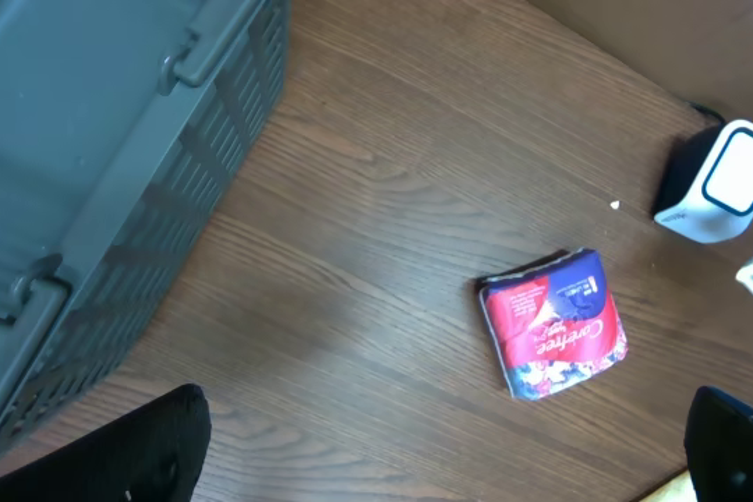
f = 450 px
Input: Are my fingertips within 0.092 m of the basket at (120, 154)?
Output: nope
